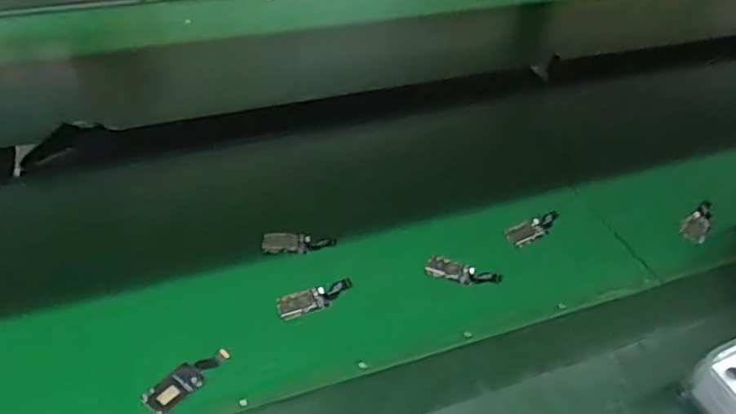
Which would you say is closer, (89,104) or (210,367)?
(210,367)

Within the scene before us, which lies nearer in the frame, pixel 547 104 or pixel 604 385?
pixel 604 385

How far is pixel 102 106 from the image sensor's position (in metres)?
1.192

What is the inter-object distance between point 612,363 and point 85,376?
1.192 ft

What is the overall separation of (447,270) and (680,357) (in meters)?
0.181

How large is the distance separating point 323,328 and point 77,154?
12.25 inches

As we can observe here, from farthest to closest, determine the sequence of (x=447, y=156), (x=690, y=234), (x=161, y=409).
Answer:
(x=447, y=156) > (x=690, y=234) > (x=161, y=409)

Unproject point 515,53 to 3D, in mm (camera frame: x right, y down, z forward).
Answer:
(273, -285, 1166)

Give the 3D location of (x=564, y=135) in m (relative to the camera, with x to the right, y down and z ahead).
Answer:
(0.291, -0.106, 0.932)

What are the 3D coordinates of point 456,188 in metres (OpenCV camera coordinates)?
(0.134, -0.028, 0.952)

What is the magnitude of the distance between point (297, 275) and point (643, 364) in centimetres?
26.3

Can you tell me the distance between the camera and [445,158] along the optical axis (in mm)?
926

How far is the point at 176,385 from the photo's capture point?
1.359 ft

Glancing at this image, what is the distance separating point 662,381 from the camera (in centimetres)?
44.3

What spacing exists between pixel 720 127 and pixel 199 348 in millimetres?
730

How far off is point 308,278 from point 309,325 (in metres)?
0.042

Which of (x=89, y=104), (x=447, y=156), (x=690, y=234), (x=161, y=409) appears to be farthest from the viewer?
(x=89, y=104)

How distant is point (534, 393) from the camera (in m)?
0.422

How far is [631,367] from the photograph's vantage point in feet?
1.464

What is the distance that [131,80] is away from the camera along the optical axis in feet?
3.899

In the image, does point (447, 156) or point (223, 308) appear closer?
point (223, 308)

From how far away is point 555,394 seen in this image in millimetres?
426

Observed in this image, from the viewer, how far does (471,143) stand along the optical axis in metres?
0.933
